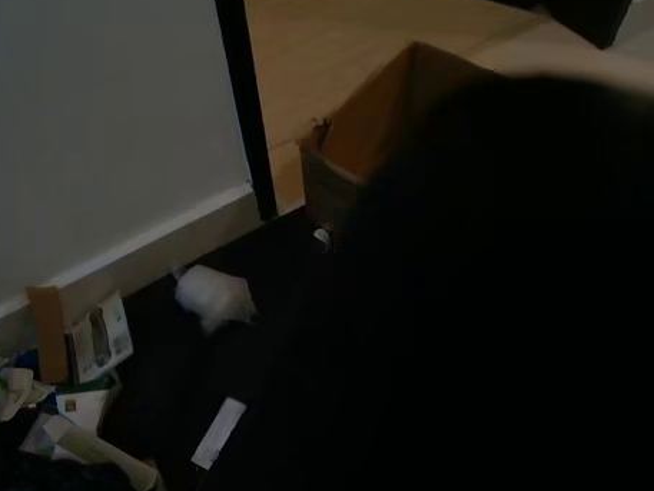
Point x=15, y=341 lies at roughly thirty inches from the camera.
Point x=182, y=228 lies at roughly thirty-three inches from the camera.
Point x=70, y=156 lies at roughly twenty-five inches from the camera.
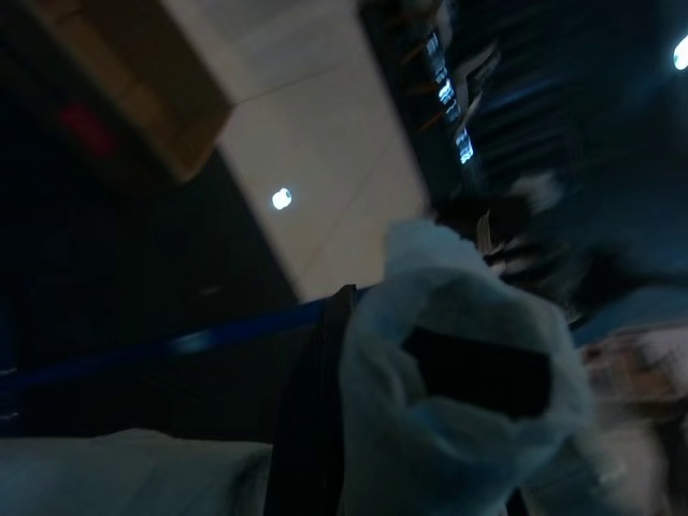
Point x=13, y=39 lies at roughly twenty-two inches from the camera.
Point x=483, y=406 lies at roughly five inches from the camera.
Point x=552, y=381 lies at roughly four inches from the camera.
